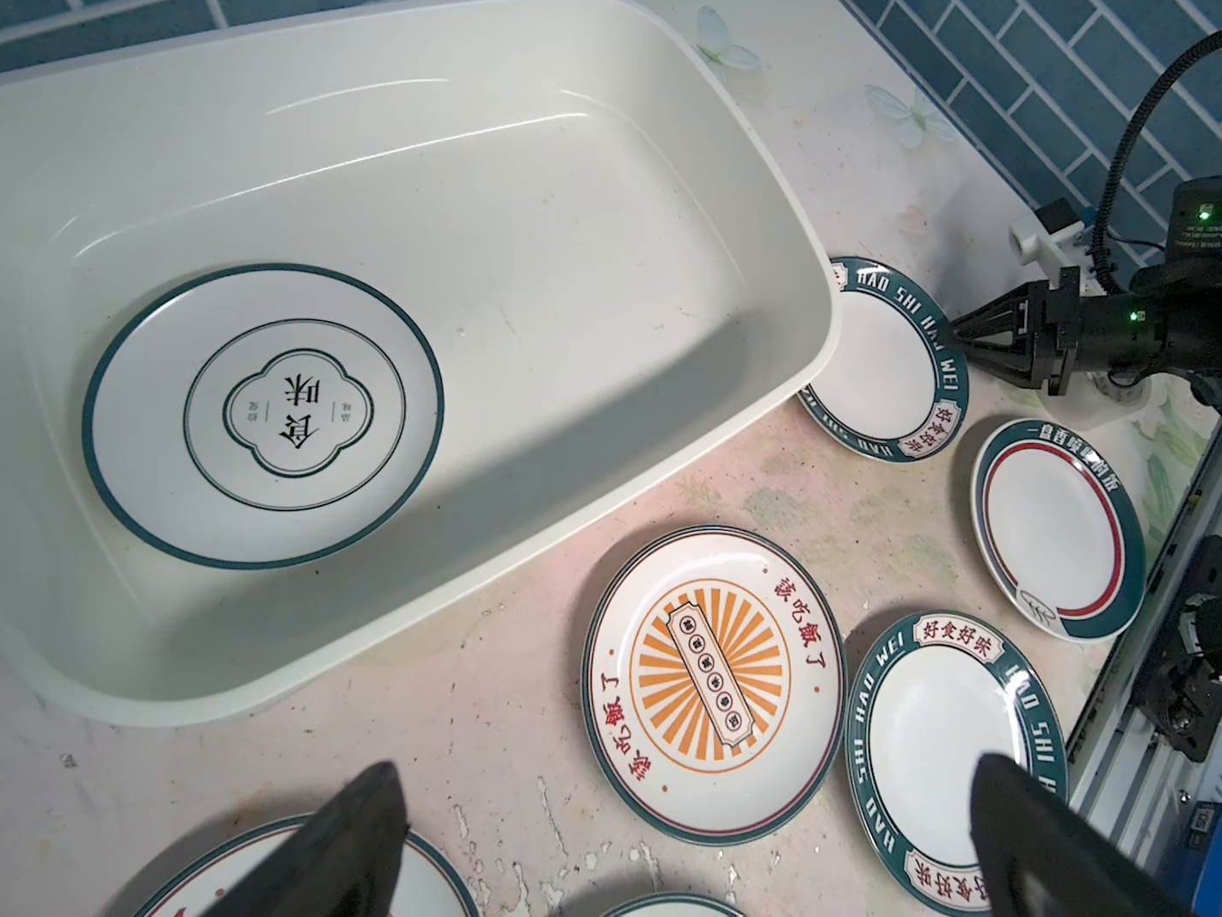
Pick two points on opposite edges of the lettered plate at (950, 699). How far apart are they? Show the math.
Actual span ≈ 17.7 cm
Edge pixels: (878, 854), (1018, 649)
Span in the image = √((1018 − 878)² + (854 − 649)²) = 248 px
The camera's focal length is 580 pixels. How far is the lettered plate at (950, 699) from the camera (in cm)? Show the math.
Depth = focal length × actual span / span in the image = 580 × 17.7 / 248 = 41.4 cm
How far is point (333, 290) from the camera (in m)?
0.379
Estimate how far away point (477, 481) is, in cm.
37.4
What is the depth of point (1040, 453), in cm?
52.3
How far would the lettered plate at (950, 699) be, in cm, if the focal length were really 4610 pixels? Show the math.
Depth = focal length × actual span / span in the image = 4610 × 17.7 / 248 = 329.0 cm
